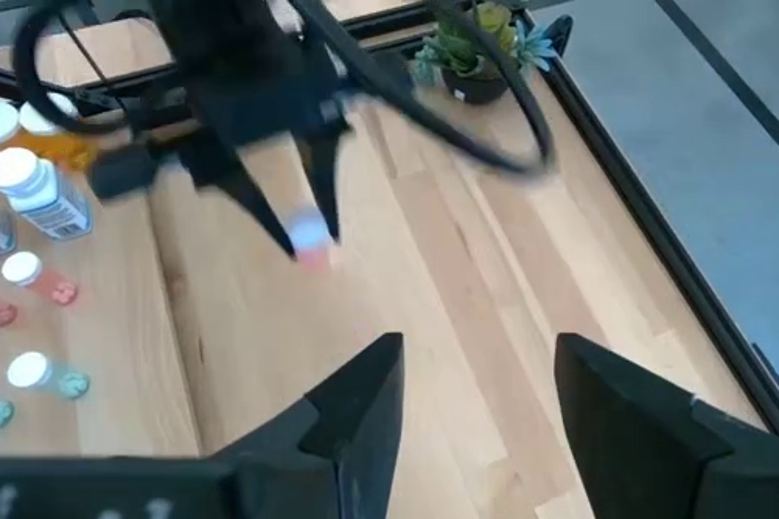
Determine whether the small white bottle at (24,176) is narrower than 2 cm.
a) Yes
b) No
b)
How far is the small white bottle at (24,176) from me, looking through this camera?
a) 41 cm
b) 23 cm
a)
